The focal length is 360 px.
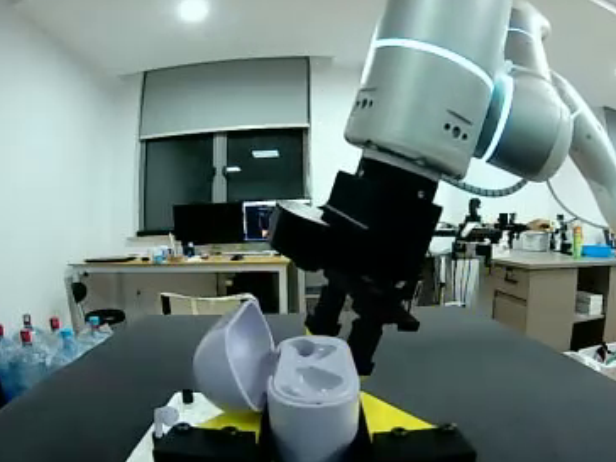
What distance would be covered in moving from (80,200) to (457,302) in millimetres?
2970

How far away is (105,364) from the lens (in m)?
0.397

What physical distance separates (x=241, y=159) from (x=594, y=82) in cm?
356.5

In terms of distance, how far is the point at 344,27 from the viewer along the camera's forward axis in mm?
2430

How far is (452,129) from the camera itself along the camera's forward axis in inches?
8.27

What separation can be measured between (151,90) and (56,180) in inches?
52.05

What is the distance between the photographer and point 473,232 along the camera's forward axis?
1.929 meters

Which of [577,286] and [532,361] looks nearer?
[532,361]

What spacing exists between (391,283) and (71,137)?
2.890 meters

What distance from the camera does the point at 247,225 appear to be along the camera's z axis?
2.684m

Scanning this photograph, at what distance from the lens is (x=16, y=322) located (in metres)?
1.611

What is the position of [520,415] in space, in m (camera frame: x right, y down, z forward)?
(0.195, 0.164, 0.251)

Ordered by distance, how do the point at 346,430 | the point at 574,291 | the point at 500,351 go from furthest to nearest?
the point at 574,291 > the point at 500,351 > the point at 346,430

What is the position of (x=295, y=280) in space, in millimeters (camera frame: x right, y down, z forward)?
(-94, 360, 2605)

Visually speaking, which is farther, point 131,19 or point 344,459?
point 131,19

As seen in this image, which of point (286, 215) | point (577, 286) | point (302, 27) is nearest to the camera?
point (286, 215)

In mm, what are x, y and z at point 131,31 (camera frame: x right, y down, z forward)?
(-1331, -1545, 2160)

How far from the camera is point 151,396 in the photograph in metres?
0.318

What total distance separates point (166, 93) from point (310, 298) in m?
2.262

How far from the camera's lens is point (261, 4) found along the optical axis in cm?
209.1

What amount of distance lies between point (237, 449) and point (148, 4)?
8.684 feet

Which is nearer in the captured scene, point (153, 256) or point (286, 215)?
point (286, 215)

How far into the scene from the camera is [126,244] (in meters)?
2.883
